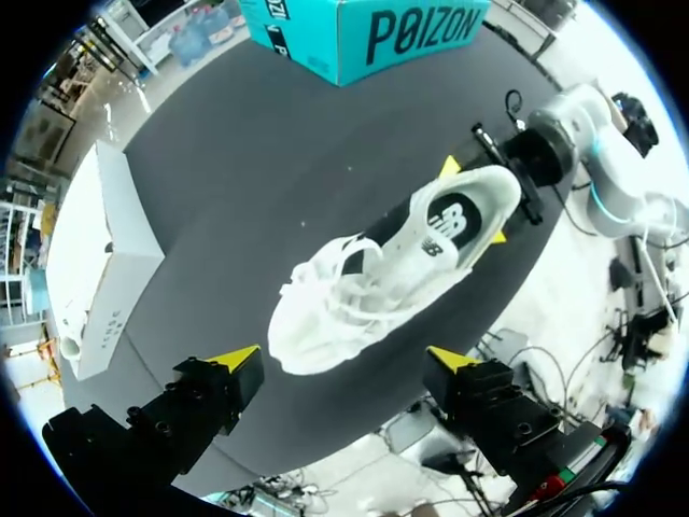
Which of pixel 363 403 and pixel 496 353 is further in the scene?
pixel 496 353

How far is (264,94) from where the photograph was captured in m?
0.264

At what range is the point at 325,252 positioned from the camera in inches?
9.47

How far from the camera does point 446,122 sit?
10.55 inches

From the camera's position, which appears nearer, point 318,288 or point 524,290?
point 318,288

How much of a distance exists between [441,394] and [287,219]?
0.779 ft

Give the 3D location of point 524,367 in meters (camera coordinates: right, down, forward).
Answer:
(0.776, 0.448, 0.679)

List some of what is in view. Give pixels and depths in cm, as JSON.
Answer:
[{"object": "shoe", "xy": [398, 268], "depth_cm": 17.9}, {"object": "dark insole", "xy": [443, 220], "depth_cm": 22.6}]

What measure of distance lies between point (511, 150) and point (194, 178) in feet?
1.392

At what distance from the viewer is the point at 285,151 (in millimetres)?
262

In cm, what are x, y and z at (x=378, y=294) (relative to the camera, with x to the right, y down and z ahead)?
(2.6, 2.4, 17.9)

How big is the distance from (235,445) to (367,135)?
1.686 feet

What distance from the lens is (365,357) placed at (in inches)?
10.21

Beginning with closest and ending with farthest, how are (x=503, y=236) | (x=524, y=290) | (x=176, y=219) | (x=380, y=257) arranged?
(x=380, y=257)
(x=503, y=236)
(x=176, y=219)
(x=524, y=290)

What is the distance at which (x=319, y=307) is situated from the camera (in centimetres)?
19.0

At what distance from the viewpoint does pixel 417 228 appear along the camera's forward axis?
0.173m

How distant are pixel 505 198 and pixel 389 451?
144.3 centimetres

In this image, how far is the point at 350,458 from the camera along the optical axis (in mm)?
997
